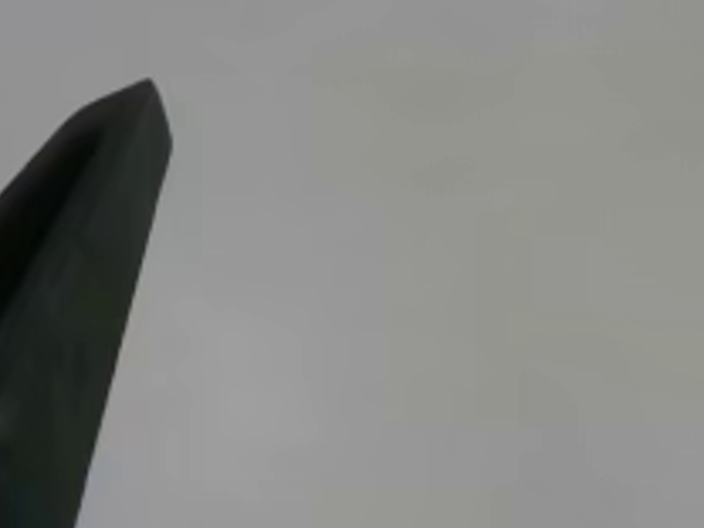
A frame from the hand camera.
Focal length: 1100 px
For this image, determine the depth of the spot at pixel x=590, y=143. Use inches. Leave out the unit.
12.7
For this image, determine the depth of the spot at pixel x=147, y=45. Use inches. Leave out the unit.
15.2
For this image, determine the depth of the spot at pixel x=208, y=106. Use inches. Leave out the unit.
14.1
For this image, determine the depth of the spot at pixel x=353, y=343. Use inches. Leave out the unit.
11.3
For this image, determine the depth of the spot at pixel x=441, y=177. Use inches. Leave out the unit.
12.7
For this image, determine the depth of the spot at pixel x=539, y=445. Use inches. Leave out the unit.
10.2
